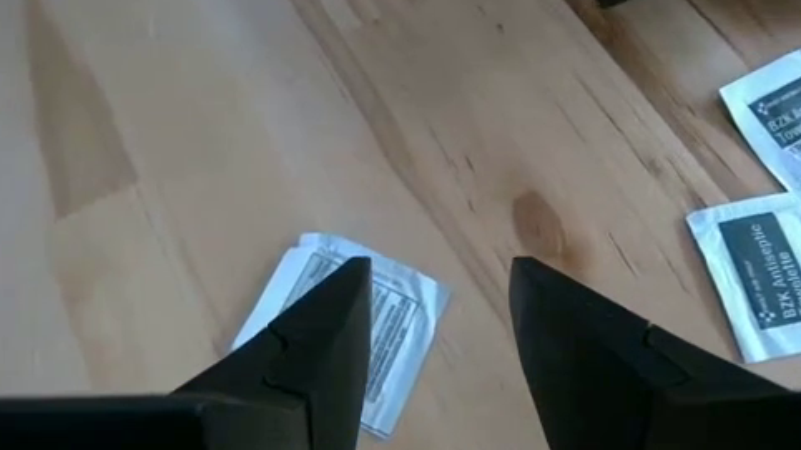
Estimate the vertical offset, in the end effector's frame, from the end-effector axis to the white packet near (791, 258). 3.1 cm down
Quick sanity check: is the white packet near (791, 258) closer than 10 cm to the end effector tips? Nope
